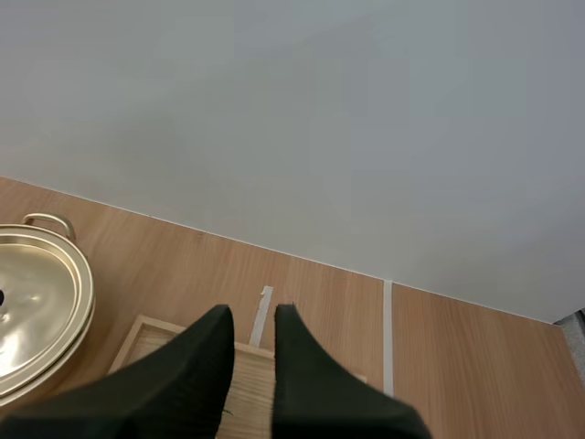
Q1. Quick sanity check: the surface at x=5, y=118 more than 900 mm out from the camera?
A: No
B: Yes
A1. A

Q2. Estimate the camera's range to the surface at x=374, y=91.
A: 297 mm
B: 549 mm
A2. A

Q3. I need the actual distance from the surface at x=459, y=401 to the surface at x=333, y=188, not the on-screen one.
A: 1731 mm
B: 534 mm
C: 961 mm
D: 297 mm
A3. D

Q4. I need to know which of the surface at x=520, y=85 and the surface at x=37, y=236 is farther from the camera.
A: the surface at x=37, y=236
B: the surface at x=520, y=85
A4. A

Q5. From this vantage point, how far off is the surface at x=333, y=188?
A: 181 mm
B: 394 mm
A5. B

